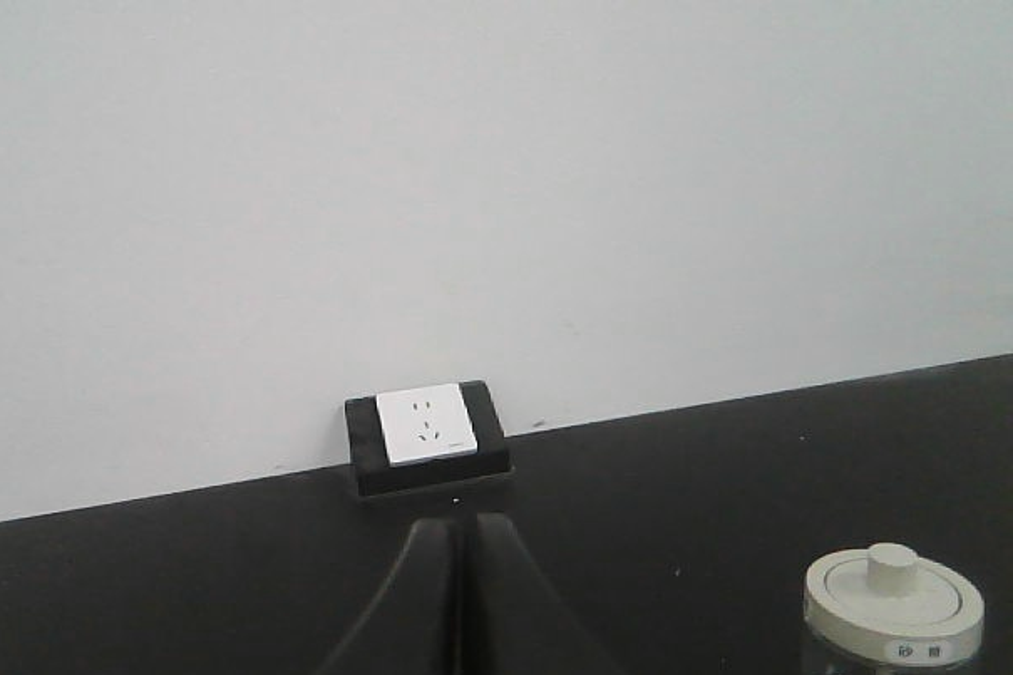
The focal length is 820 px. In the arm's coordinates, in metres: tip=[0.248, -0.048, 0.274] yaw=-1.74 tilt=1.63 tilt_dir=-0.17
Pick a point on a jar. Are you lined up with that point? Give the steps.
Jar: pixel (891, 637)
Where the gripper would land, going straight down: below the picture
Gap right in the picture ≈ 0.182 m
Gap up in the picture ≈ 0.213 m
Picture right, in the arm's axes = (cos(yaw), sin(yaw)) = (cos(-1.74), sin(-1.74)) = (-0.168, -0.986)
Picture up, in the arm's axes = (-sin(yaw), cos(yaw)) = (0.986, -0.168)
Move = gap right × picture right + gap up × picture up = 0.182 × (-0.168, -0.986) + 0.213 × (0.986, -0.168) = (0.179, -0.215) m
New position = tip + move = (0.248, -0.048) + (0.179, -0.215) = (0.427, -0.263) m
Distance to move = √(0.179² + (-0.215)²) = 0.280 m
Lined up (within 0.02 m)? 0.280 ≥ 0.02, so no
